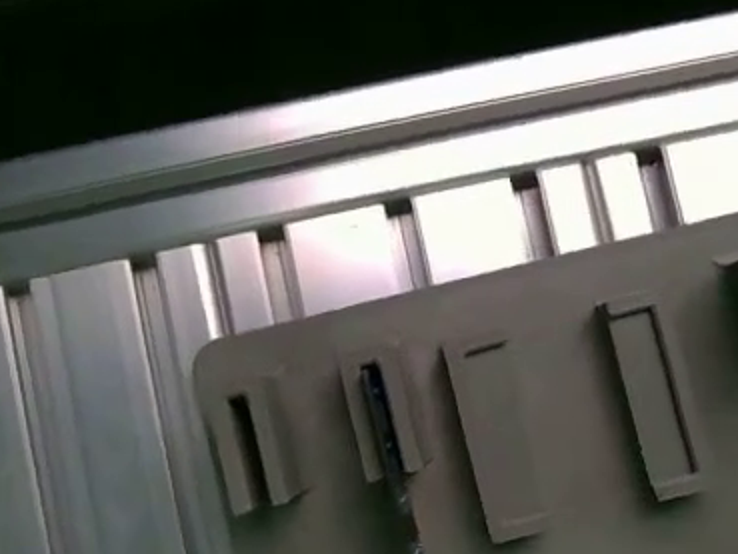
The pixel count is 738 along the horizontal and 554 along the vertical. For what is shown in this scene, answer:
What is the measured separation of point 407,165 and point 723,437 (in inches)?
4.92

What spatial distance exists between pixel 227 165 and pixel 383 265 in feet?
0.188

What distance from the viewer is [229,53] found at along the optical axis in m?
1.048

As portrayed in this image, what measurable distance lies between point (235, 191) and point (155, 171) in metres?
0.025

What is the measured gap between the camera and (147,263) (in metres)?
0.249

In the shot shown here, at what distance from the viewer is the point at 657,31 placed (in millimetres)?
249

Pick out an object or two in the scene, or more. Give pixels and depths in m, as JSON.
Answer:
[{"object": "table", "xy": [51, 503], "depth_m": 0.238}]

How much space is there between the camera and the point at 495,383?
0.725 feet

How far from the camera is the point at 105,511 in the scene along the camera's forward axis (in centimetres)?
23.6

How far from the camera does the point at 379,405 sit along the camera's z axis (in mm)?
208

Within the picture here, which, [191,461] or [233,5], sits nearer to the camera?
[191,461]

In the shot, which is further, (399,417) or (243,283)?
(243,283)

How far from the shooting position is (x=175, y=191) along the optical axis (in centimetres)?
25.6

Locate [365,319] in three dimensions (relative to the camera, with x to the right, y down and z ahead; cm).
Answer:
(-0.1, 1.3, 23.6)

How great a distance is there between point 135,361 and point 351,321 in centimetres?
6.7

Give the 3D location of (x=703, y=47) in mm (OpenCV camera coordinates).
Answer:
(104, -72, 247)

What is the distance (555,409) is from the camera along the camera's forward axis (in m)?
0.227

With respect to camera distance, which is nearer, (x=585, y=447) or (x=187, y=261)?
(x=585, y=447)
